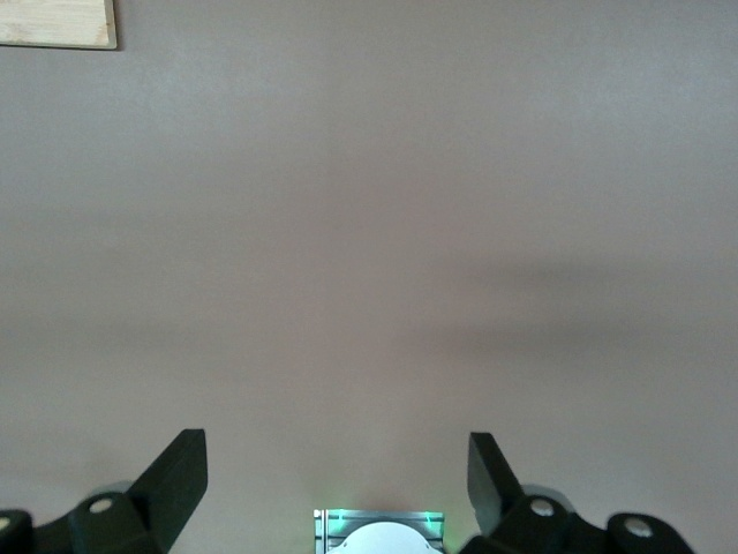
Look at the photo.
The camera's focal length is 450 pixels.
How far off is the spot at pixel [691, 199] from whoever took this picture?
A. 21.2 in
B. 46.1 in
A.
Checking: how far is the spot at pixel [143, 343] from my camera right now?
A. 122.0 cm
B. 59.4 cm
B.
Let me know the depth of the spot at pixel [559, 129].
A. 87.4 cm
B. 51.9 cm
B.
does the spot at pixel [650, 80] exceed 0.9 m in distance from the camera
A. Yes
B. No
B.
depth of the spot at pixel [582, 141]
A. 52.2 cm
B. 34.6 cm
A.
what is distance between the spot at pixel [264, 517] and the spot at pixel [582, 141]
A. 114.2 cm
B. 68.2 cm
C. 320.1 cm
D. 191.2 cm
B.
